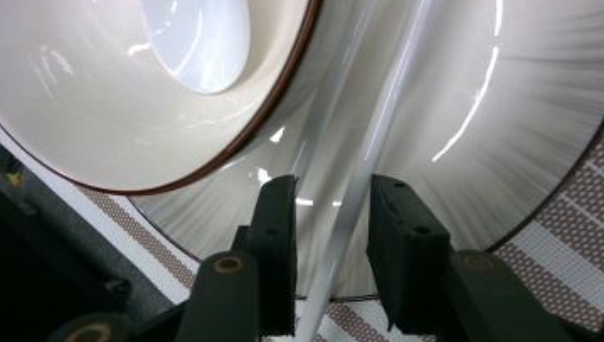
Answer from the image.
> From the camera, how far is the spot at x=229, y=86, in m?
That's 0.130 metres.
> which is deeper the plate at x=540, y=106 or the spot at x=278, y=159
The farther one is the spot at x=278, y=159.
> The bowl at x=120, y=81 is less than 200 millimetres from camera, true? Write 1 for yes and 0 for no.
1
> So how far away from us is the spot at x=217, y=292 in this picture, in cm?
Looks like 6.2 centimetres.
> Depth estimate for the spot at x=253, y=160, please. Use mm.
About 153 millimetres.
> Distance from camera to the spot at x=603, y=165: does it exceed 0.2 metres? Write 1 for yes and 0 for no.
0
